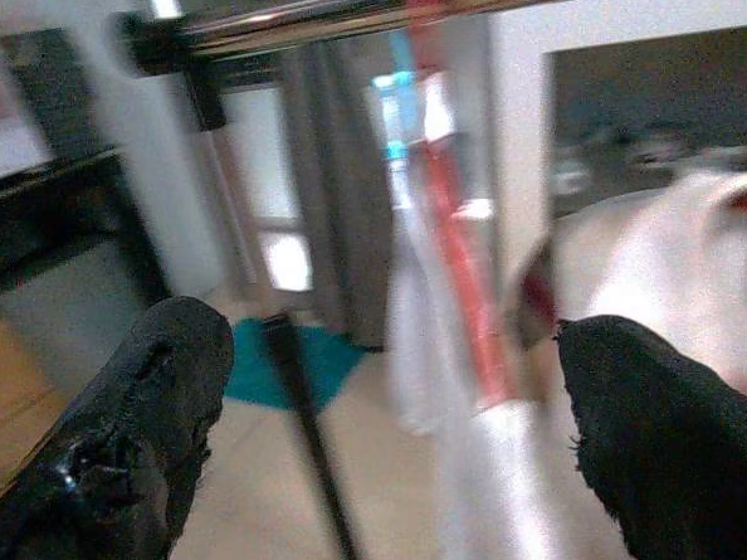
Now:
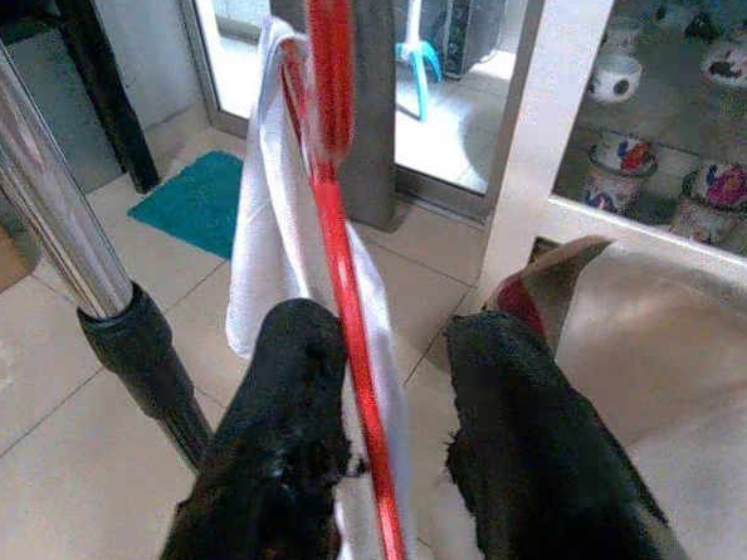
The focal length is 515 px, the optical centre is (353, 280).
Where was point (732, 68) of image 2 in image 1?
[647, 157]
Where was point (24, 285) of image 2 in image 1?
hidden
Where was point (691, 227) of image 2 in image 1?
hidden
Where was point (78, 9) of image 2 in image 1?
[134, 218]
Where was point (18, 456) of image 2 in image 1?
out of view
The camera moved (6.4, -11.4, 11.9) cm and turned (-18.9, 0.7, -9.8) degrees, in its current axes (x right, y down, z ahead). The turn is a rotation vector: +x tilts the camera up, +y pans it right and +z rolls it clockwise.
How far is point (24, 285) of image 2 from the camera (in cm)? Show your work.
Match in image 1: hidden, so can't triangulate
Estimated depth ≈ 122.1 cm
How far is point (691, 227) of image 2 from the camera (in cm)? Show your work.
Match in image 1: hidden, so can't triangulate
Estimated depth ≈ 70.0 cm
